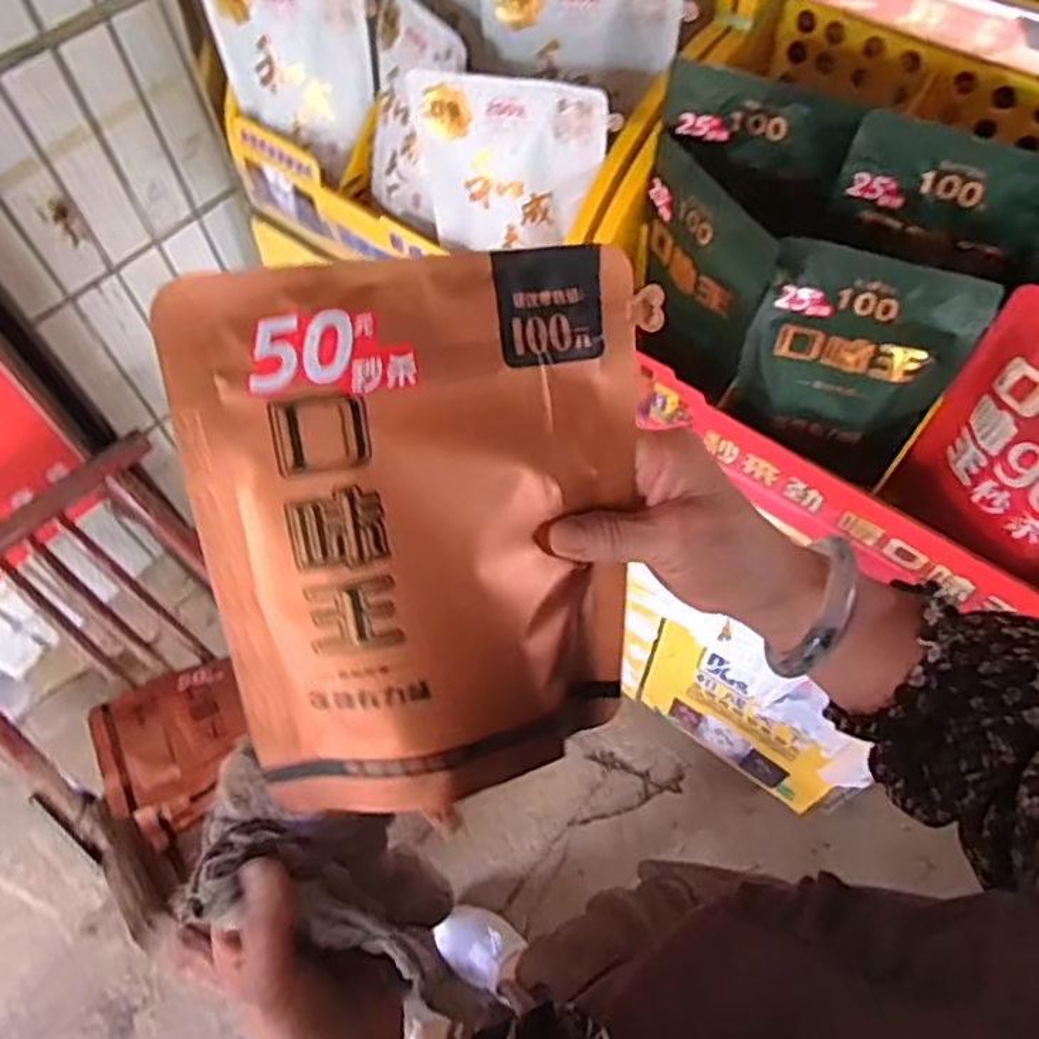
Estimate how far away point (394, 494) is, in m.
0.300
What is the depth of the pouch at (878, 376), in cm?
63.1
